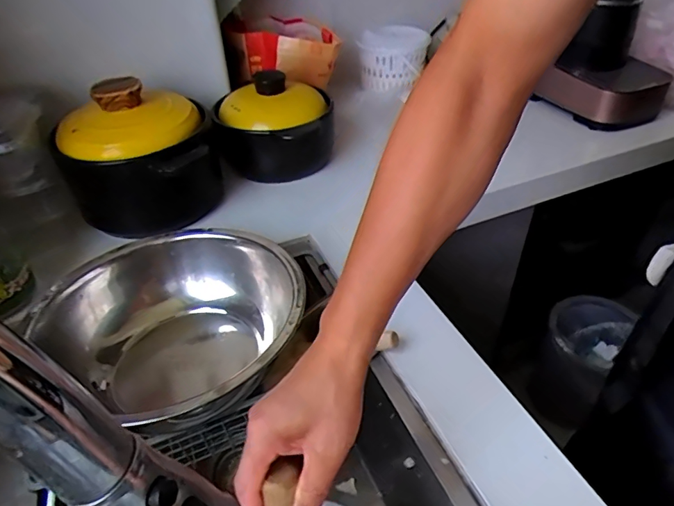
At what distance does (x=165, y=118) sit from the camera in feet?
2.240

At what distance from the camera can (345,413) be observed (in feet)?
1.085

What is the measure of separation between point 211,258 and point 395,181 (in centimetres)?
34.8

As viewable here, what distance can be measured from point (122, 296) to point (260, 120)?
0.381m

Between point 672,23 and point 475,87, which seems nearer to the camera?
point 475,87

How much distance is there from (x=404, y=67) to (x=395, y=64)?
2.1 centimetres

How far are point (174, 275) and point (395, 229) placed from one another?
0.358 metres

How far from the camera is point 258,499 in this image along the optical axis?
13.25 inches

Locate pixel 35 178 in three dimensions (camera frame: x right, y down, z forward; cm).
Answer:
(-39.8, -9.8, 62.1)

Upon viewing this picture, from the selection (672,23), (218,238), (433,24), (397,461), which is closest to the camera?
(397,461)

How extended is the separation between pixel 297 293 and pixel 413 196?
21.8 centimetres

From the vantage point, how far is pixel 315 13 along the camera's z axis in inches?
42.54

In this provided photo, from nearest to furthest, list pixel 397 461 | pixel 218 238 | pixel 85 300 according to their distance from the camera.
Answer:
1. pixel 397 461
2. pixel 85 300
3. pixel 218 238

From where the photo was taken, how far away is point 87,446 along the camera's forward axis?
0.161 metres

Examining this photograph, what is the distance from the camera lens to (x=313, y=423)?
0.325 m

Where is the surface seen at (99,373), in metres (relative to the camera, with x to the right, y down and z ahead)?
(-0.241, 0.123, 0.479)

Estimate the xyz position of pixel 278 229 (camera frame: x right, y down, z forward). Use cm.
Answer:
(-9.8, -3.9, 78.7)

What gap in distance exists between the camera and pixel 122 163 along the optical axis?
0.633 metres

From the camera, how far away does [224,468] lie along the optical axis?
70.1cm

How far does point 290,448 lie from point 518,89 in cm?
30.4

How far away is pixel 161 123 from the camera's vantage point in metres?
0.670

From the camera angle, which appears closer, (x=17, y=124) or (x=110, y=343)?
(x=110, y=343)

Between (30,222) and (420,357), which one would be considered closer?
(420,357)
